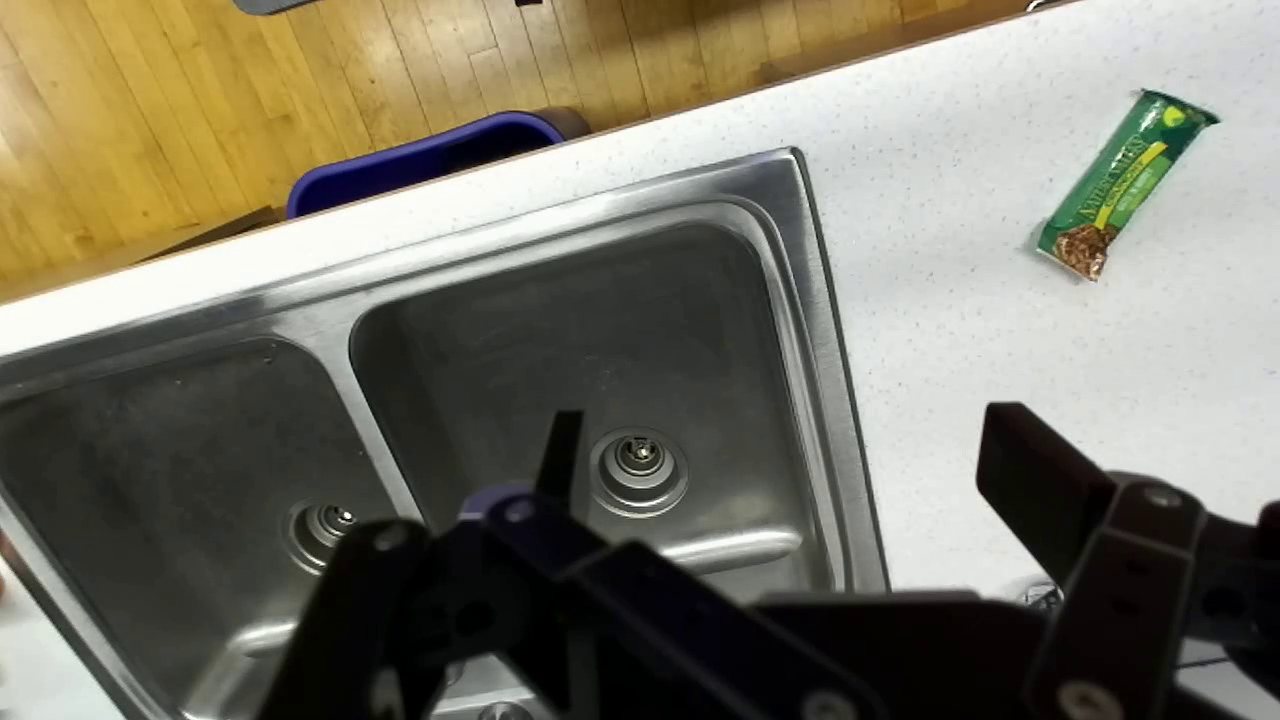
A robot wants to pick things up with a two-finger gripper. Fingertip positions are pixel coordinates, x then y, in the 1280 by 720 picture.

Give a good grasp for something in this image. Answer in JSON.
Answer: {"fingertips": [[1074, 148], [1157, 199]]}

